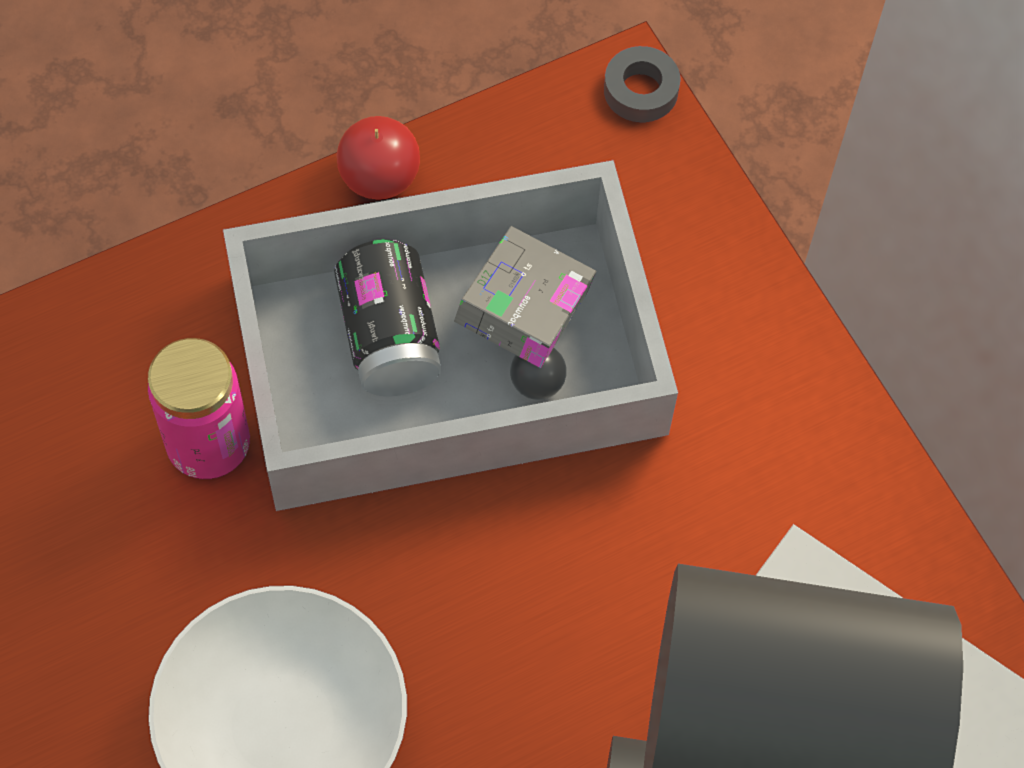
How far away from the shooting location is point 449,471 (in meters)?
1.553

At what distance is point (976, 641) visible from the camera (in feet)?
4.976

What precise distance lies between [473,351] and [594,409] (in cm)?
13.9

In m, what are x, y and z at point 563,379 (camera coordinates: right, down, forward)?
(0.039, -0.003, 1.567)

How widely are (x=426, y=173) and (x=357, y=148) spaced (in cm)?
7.8

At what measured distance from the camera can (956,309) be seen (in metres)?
2.087

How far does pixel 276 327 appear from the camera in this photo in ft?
5.282

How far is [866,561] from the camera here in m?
1.541

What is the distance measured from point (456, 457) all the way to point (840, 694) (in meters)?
0.823

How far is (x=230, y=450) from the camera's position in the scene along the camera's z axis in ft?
5.007

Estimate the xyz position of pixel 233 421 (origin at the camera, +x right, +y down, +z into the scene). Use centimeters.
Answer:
(-19.9, 2.7, 149.6)

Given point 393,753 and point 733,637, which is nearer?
point 733,637

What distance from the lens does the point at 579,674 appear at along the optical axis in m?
1.500

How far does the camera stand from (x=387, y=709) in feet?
4.792

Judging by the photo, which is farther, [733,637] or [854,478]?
[854,478]

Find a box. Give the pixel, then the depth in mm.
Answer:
[525,296], 1549 mm

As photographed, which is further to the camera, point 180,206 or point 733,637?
point 180,206

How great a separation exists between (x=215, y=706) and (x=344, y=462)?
7.66 inches
